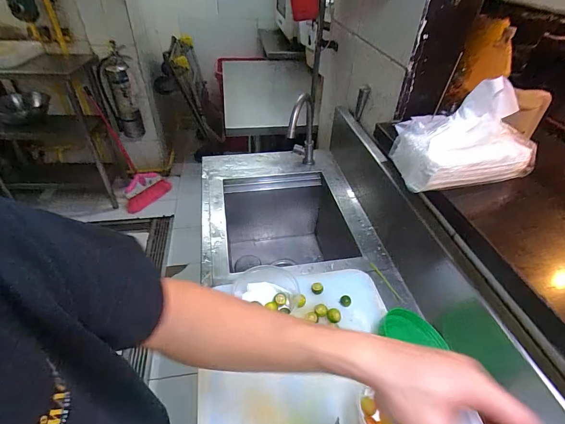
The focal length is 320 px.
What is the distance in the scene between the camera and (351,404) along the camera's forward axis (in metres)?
0.46

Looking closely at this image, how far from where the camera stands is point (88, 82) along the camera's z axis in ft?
6.17

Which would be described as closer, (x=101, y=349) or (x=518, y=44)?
(x=101, y=349)

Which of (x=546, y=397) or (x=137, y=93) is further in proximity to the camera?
(x=137, y=93)

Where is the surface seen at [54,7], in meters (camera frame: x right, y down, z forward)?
(-1.221, -1.092, 1.703)

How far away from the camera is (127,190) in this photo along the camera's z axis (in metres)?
2.23

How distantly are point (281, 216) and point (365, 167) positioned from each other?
313mm

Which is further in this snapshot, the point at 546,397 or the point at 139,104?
the point at 139,104

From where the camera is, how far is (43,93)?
1880mm

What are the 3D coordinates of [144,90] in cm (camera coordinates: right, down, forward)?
(-88.2, -77.5, 203.2)

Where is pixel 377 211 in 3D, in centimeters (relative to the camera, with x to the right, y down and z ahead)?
(25.5, -0.2, 85.2)

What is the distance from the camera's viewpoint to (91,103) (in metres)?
1.95

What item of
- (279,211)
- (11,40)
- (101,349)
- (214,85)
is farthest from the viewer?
(214,85)

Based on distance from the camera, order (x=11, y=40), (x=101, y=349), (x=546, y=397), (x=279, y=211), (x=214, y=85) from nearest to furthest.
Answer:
(x=101, y=349) → (x=546, y=397) → (x=279, y=211) → (x=11, y=40) → (x=214, y=85)

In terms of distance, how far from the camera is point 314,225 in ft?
3.53

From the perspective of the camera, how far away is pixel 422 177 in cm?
51.2

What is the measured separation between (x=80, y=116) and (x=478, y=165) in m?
2.22

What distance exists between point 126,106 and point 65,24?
50.1 centimetres

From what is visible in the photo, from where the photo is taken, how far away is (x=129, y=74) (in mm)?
1894

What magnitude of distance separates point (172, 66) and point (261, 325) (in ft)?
7.78

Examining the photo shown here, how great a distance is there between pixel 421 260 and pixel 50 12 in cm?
224.5

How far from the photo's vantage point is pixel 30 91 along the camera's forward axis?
73.04 inches

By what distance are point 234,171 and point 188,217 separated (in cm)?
121.4
